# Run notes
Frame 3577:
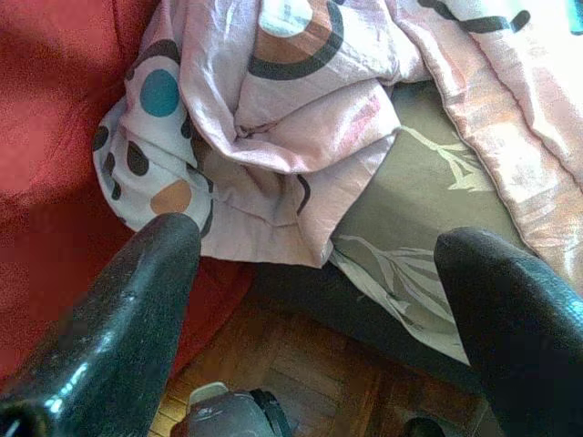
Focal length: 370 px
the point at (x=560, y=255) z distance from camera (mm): 272
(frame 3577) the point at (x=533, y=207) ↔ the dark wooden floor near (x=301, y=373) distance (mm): 447
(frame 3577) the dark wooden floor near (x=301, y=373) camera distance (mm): 595
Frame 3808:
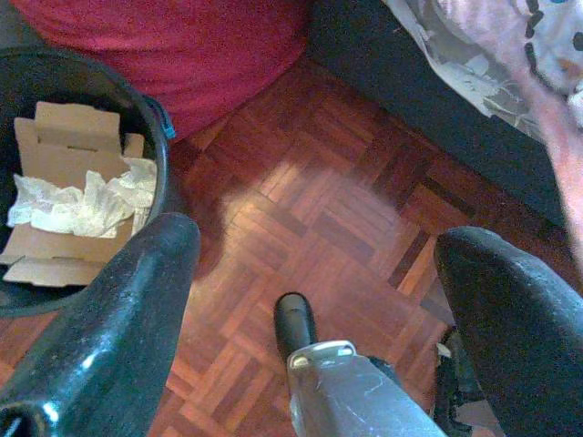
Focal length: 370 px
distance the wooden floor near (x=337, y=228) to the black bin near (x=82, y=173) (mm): 426
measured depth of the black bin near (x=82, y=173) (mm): 502
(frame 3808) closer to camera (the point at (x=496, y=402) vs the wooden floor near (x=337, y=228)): point at (x=496, y=402)
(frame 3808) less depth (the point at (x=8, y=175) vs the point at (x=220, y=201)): point at (x=8, y=175)
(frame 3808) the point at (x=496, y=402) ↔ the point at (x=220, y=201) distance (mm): 635
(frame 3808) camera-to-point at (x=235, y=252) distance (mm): 671
